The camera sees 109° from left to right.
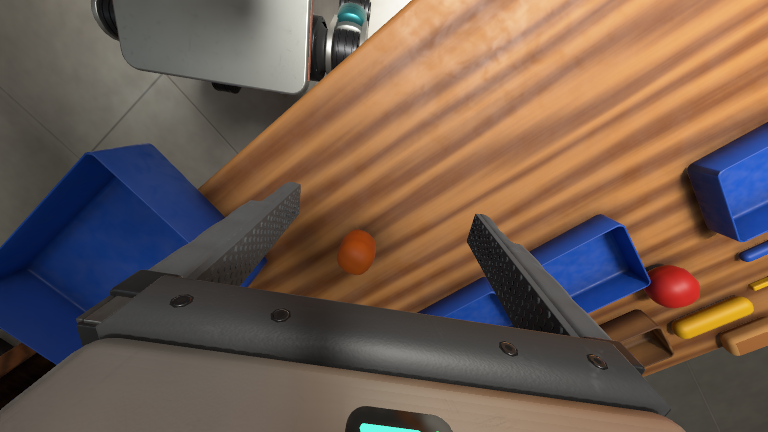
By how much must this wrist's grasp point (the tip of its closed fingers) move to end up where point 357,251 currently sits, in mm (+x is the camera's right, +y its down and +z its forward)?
(-43, 57, 224)

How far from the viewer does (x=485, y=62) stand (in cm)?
39.8

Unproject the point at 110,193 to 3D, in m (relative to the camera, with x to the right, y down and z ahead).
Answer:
(-0.484, -0.040, 0.492)

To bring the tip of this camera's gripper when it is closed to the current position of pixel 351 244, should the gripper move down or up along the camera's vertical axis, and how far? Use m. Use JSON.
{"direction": "down", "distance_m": 0.047}

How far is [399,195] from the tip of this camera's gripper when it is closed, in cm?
27.2

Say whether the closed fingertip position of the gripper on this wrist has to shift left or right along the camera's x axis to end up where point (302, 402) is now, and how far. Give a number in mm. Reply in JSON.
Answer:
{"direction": "left", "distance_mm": 17}

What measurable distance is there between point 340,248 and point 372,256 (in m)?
0.053

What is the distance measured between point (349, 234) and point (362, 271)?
67 millimetres

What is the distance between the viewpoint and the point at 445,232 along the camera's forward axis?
1.641ft

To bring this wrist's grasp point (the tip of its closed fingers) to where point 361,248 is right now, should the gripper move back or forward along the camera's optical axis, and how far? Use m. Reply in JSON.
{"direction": "forward", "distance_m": 0.227}

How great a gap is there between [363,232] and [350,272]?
73 millimetres

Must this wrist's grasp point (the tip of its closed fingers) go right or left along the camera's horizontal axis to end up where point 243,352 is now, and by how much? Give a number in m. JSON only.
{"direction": "left", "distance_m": 0.032}

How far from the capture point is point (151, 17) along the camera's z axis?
0.506m

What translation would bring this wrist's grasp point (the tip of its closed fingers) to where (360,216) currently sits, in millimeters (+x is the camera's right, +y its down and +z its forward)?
(-44, 3, 286)

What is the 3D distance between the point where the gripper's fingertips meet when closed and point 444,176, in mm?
280

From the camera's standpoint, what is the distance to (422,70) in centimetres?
40.5

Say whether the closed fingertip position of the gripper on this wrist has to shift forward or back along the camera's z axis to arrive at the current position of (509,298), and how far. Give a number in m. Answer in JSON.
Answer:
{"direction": "back", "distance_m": 0.069}

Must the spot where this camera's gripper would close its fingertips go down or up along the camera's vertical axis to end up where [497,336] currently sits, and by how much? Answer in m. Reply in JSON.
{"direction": "down", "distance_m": 0.034}

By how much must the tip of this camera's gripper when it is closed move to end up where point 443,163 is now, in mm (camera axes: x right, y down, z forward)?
(95, -84, 246)

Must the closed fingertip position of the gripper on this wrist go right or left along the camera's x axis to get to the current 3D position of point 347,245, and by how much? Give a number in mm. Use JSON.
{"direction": "left", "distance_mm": 59}
